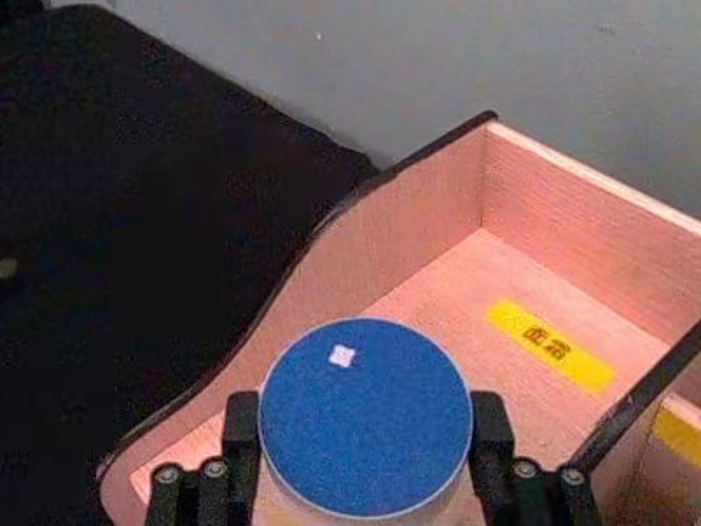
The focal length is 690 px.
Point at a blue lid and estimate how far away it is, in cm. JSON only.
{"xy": [366, 413], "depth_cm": 14.9}
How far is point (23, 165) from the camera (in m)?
0.525
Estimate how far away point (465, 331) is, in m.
0.259
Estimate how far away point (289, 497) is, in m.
0.144
